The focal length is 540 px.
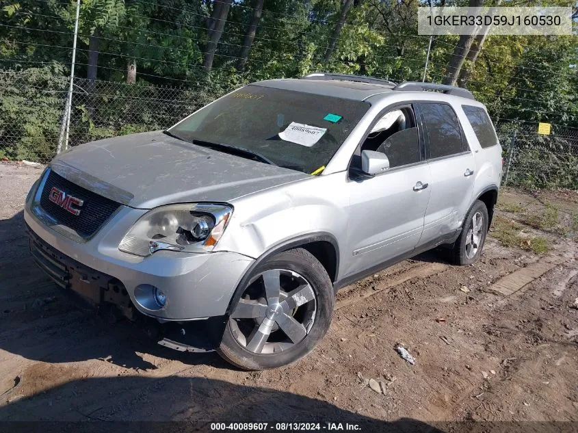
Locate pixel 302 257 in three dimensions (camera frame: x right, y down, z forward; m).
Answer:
(0.09, 0.27, 3.57)

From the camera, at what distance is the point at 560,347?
4535 mm

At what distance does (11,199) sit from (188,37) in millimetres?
6052

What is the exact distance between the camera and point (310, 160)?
387cm

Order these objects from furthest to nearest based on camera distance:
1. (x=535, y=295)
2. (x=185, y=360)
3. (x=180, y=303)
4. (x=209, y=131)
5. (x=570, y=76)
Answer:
(x=570, y=76) > (x=535, y=295) > (x=209, y=131) > (x=185, y=360) > (x=180, y=303)

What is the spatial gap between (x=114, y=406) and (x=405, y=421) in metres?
1.75

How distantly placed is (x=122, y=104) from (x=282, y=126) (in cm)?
668

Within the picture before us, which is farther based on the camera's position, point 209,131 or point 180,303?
point 209,131

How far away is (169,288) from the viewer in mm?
2926

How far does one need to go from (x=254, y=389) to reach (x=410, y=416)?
1.00 m

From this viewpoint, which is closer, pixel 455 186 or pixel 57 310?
pixel 57 310

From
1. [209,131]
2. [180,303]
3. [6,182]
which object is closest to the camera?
[180,303]

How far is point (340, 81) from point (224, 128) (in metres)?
1.44

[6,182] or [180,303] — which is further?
[6,182]

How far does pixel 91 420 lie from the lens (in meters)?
2.96

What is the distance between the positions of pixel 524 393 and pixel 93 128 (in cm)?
821

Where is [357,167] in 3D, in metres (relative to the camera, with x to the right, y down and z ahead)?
(0.51, -0.37, 4.00)

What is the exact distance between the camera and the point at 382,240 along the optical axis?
14.1 ft

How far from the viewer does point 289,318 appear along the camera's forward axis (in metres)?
3.55

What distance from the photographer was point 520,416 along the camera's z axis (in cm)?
351

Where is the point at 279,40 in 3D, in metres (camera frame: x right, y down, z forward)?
(-0.24, -4.46, 13.55)

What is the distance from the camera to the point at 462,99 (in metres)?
5.71

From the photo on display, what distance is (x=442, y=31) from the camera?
56.0 ft
